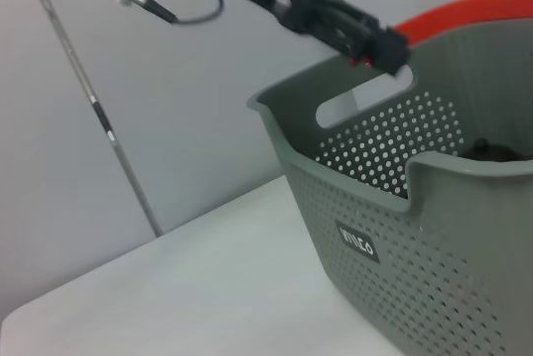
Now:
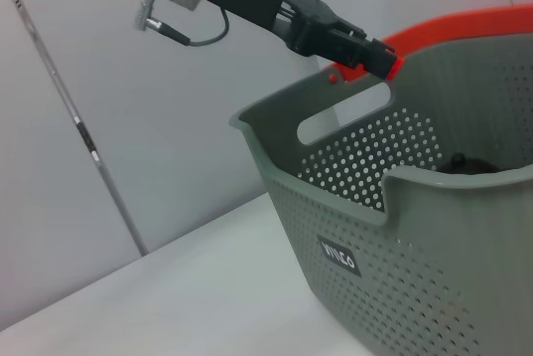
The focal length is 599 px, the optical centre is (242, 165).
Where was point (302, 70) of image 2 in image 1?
[321, 52]
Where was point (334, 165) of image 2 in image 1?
[353, 149]
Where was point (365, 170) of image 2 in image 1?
[385, 155]
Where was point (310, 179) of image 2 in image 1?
[328, 163]
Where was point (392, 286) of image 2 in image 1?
[412, 274]
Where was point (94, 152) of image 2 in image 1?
[110, 132]
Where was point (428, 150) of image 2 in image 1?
[449, 135]
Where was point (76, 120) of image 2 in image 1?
[92, 100]
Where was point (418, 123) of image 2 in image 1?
[440, 108]
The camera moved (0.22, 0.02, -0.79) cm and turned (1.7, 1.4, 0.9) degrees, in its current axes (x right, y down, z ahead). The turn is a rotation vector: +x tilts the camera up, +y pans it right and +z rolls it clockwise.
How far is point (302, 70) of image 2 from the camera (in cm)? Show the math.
In image 1: (321, 52)
Lens distortion: small
Corrected for the turn = (321, 52) rotated by (-1.7, -1.4, -0.9) degrees = (304, 70)
Shift in x = 304 - 302 = 2 px, too small to triangulate
Estimated depth: about 86.8 cm
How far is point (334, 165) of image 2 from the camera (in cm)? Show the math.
In image 1: (353, 149)
Lens distortion: small
Corrected for the turn = (353, 149) rotated by (-1.7, -1.4, -0.9) degrees = (338, 165)
Shift in x = 338 - 334 = 4 px, too small to triangulate
Estimated depth: about 61.5 cm
